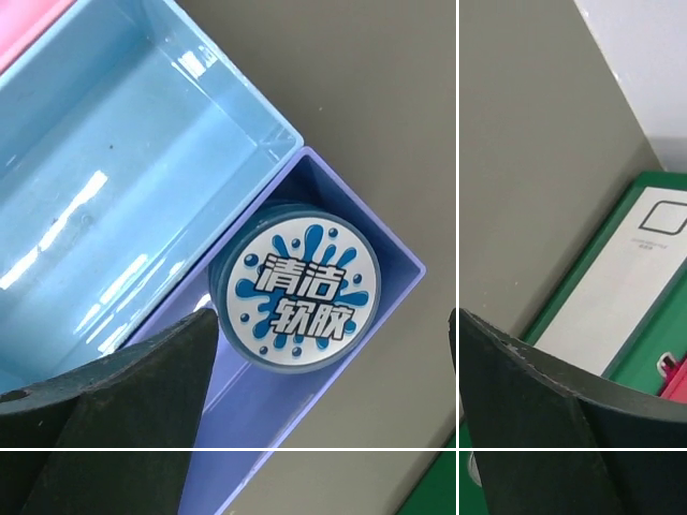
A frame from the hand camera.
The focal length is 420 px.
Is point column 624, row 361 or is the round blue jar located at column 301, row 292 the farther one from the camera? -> point column 624, row 361
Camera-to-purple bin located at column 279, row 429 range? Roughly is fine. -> 167 mm
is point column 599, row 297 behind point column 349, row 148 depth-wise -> yes
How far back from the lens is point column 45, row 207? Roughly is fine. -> 184 mm
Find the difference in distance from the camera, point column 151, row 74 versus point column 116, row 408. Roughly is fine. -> 106 mm
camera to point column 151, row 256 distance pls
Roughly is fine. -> 203 mm
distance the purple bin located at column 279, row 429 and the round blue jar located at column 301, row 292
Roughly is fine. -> 57 mm
